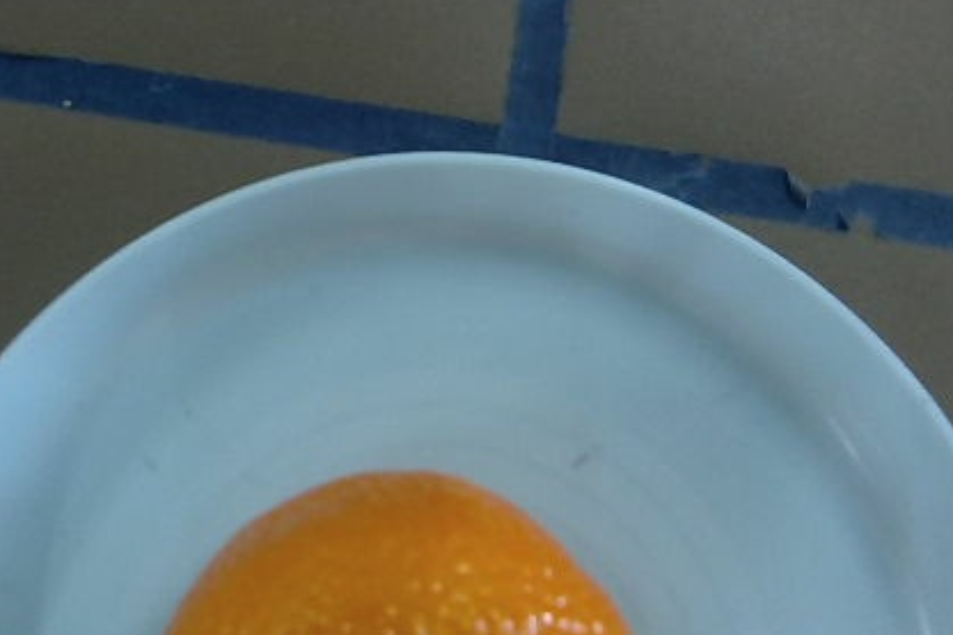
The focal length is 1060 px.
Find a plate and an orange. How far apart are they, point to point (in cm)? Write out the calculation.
Plate: at (530, 306), depth ~ 18.4 cm
Orange: at (404, 615), depth ~ 14.7 cm
Offset across the image ~ 4.6 cm
Depth offset = 18.4 - 14.7 = 3.7 cm
Straight-line distance = sqrt(offset across the image**2 + depth offset**2) = sqrt(4.6**2 + 3.7**2) = 5.9 cm
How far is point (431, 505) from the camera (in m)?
0.162
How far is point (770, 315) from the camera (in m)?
0.174
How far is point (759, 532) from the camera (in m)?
0.180
